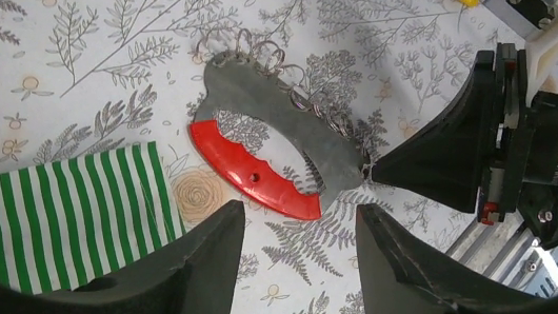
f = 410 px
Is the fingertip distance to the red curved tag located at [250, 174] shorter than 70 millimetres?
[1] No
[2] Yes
[1]
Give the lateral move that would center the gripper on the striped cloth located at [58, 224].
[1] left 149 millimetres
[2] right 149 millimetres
[1]
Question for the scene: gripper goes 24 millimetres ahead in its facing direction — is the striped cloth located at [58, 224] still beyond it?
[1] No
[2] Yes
[2]
